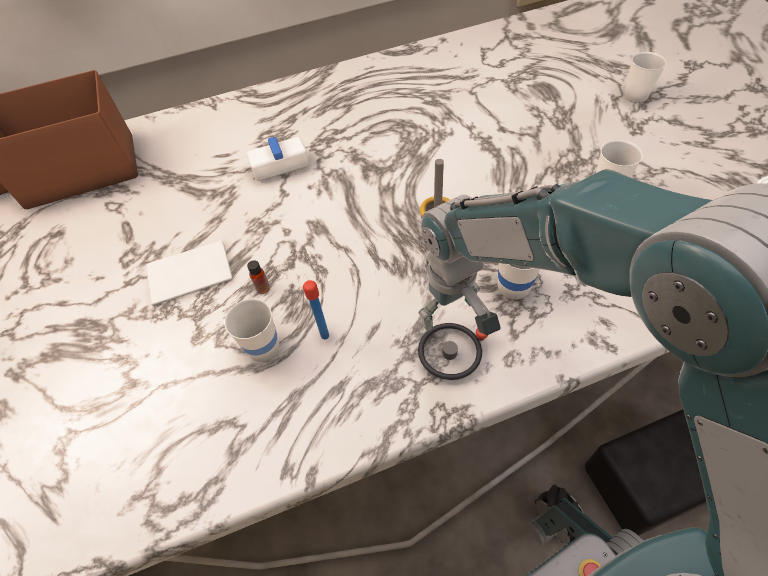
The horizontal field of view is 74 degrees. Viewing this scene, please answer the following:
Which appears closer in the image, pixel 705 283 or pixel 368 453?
pixel 705 283

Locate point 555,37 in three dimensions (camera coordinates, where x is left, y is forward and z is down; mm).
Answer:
(-486, 1454, -710)

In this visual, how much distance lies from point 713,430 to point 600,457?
113.4cm

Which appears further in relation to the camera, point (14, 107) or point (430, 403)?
point (14, 107)

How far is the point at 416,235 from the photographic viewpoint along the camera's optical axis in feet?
3.455

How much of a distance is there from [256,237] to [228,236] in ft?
0.201

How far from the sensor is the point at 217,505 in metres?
0.766

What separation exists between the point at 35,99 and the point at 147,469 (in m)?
0.905

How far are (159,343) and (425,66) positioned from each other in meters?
1.001

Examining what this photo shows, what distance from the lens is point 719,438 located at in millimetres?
353

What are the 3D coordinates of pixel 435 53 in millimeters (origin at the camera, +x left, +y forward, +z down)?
(-145, 1445, -660)

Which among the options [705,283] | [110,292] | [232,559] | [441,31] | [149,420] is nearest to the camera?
[705,283]

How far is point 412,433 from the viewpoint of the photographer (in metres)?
0.811

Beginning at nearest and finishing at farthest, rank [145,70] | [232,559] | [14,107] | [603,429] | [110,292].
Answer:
[110,292] → [14,107] → [232,559] → [603,429] → [145,70]

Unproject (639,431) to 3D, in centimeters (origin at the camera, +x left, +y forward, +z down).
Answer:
(-69.0, 138.5, 38.7)

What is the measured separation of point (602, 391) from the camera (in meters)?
1.644

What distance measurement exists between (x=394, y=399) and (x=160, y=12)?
55.79 inches

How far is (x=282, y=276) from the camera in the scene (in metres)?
1.013

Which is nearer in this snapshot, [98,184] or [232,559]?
[98,184]

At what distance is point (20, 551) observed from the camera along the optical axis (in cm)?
74.6

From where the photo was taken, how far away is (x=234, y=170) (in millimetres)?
1208

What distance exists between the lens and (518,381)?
851mm

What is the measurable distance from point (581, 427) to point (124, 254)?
1353mm
